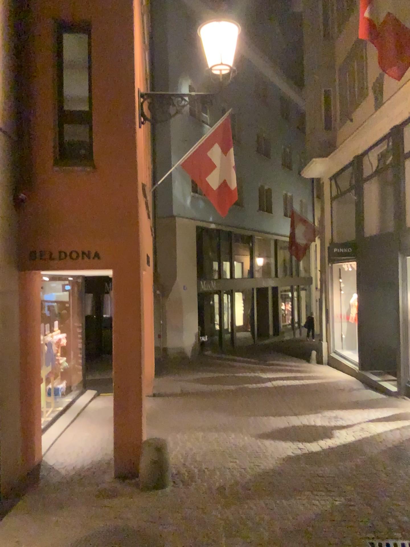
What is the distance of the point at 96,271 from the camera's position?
477 centimetres

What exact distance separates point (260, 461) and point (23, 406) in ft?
8.26

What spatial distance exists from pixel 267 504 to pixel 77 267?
9.39 feet

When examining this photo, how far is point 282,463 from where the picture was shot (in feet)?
15.9

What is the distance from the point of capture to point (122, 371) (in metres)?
4.63

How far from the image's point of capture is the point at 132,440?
4.52 meters

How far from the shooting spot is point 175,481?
174 inches

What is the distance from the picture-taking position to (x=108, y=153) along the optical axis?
474cm

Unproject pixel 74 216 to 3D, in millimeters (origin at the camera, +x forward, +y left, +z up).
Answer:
(4684, 1329, 531)

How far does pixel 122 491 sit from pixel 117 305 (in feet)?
5.66

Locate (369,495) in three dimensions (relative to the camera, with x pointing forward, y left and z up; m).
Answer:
(4.11, -1.49, -2.05)

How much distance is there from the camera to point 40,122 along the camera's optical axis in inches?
183

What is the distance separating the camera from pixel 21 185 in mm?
4598

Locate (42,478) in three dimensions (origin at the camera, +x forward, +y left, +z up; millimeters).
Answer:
(4379, 1550, -2026)

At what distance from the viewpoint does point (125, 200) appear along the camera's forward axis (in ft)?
15.5

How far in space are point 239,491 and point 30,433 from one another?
6.84 feet

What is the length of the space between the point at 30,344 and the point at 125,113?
2560mm
